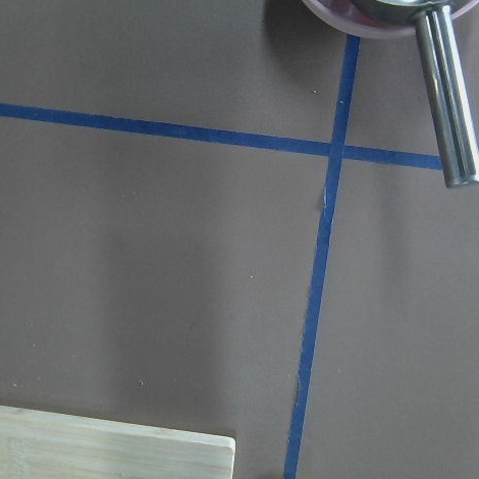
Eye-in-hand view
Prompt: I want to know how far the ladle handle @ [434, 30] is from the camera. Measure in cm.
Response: 24.7 cm.

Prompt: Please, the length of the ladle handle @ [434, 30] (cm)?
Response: I make the ladle handle @ [434, 30] about 9.3 cm.

